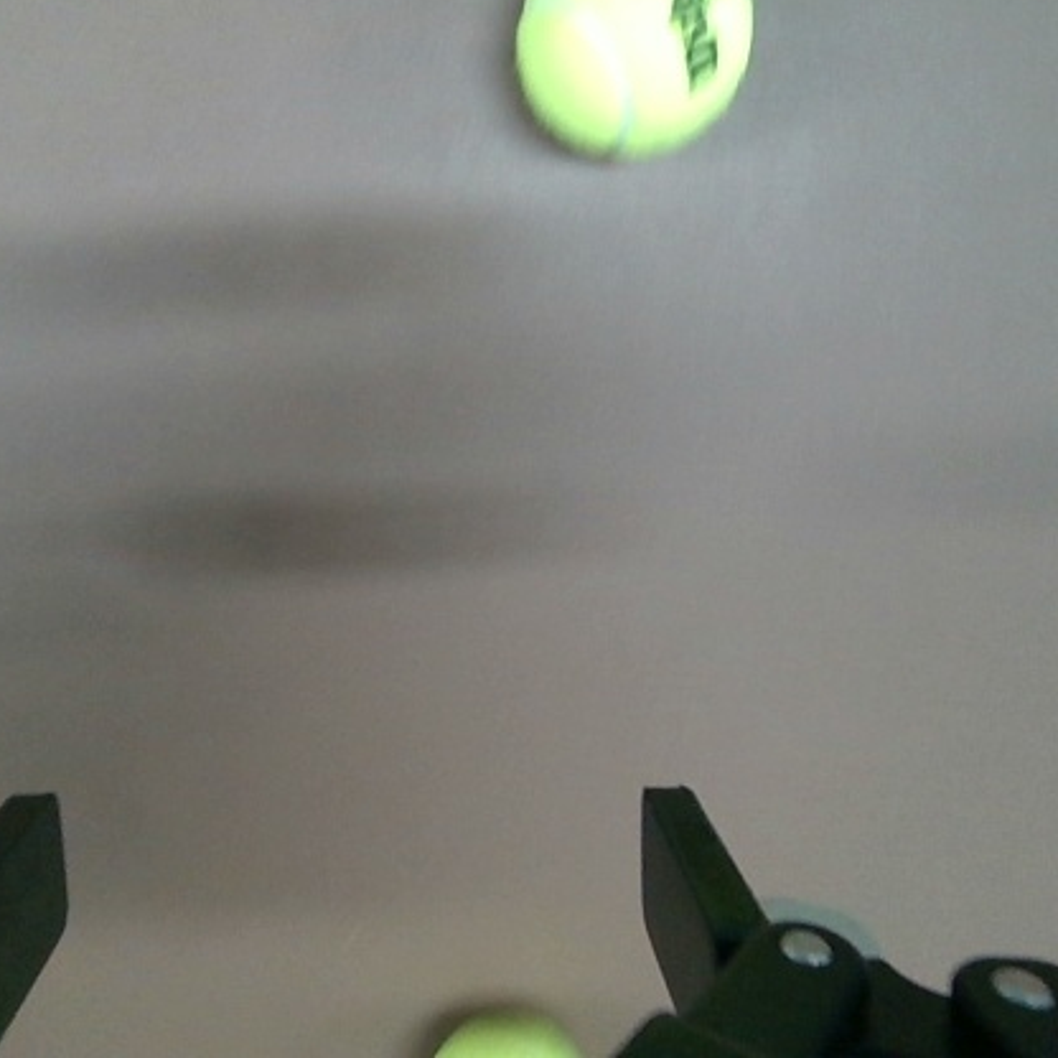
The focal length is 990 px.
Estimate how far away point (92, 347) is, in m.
0.35
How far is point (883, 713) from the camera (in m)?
0.38
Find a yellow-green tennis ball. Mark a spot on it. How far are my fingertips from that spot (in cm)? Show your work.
Where the fingertips would meet: at (353, 810), depth ≈ 16.4 cm
Yellow-green tennis ball: at (634, 21), depth ≈ 27.7 cm
Ahead = object depth − fingertip depth = 27.7 − 16.4 = 11.3 cm
Right of the fingertips ≈ 7.2 cm
Down from the fingertips ≈ -18.1 cm
Total distance = √(ahead² + right² + down²) = √(11.3² + 7.2² + (-18.1)²) = 22.5 cm
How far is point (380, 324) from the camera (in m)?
0.35
